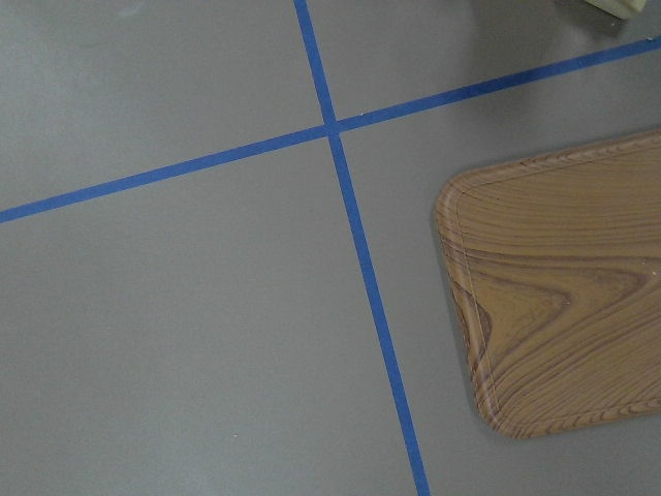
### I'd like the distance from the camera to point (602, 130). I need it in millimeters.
The z-distance from the camera to point (602, 130) is 386 millimeters.

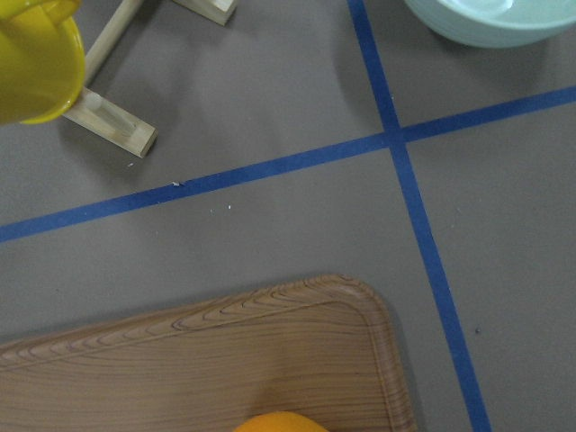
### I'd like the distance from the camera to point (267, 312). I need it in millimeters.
The z-distance from the camera to point (267, 312) is 229 millimeters.

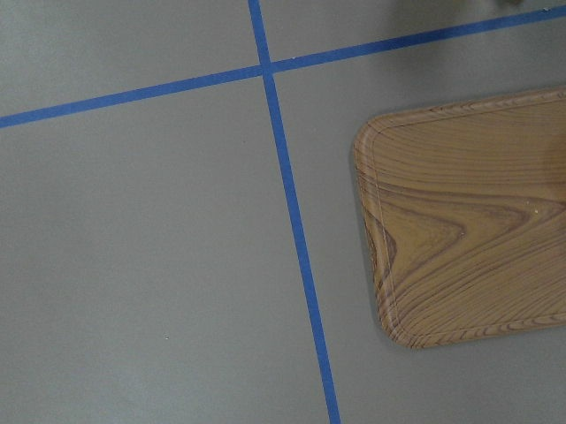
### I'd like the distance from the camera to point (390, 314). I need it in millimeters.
The z-distance from the camera to point (390, 314) is 375 millimeters.

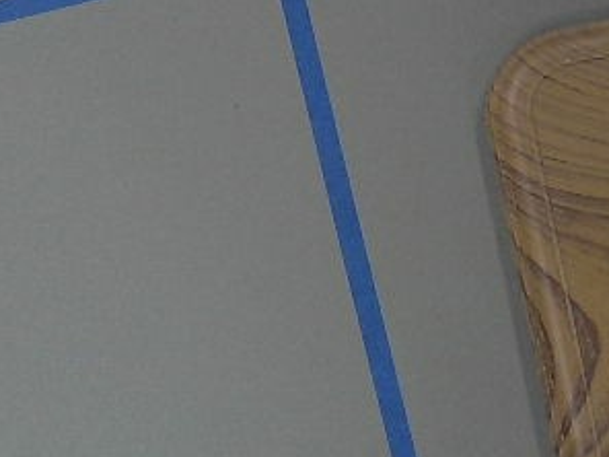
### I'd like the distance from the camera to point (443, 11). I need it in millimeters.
The z-distance from the camera to point (443, 11) is 387 millimeters.

